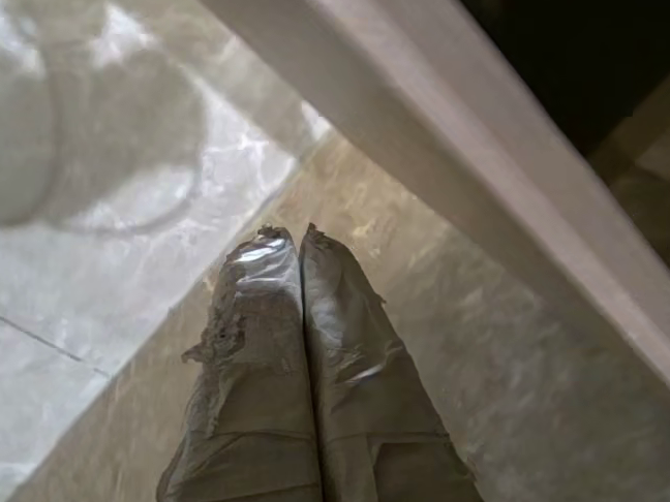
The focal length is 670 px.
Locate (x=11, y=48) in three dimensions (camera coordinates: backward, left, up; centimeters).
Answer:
(-49.1, 24.9, 15.7)

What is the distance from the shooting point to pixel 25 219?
562 mm

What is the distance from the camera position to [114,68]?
53.0cm

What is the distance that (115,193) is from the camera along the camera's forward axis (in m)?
0.58

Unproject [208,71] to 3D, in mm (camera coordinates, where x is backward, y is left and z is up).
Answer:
(-564, 109, 152)

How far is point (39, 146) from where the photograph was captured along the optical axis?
0.54 metres

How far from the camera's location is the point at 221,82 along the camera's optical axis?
573 mm

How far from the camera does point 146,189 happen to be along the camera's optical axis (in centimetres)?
59.2

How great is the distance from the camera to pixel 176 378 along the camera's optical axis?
613mm

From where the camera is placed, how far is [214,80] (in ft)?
1.87

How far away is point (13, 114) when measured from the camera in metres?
0.51
